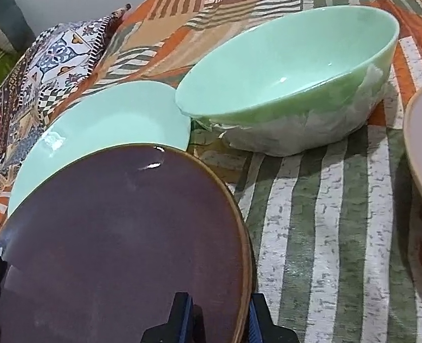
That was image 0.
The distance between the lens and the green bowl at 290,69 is 222 millimeters.
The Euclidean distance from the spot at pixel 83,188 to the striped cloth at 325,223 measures 147 millimeters.
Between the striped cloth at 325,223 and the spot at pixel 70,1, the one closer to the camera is the striped cloth at 325,223.
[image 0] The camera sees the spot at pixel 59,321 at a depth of 143 millimeters.
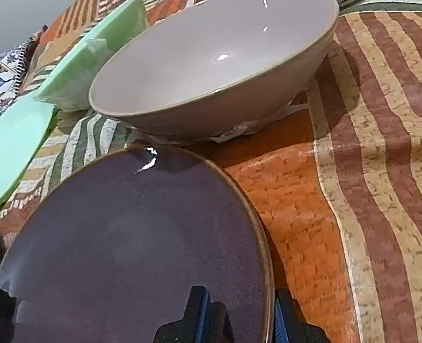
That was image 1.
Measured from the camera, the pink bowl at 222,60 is 234 millimeters away.
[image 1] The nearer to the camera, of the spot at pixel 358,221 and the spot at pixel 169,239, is the spot at pixel 358,221.
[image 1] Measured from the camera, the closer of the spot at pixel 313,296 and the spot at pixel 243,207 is the spot at pixel 313,296.
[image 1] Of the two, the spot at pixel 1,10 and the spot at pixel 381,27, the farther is the spot at pixel 1,10.
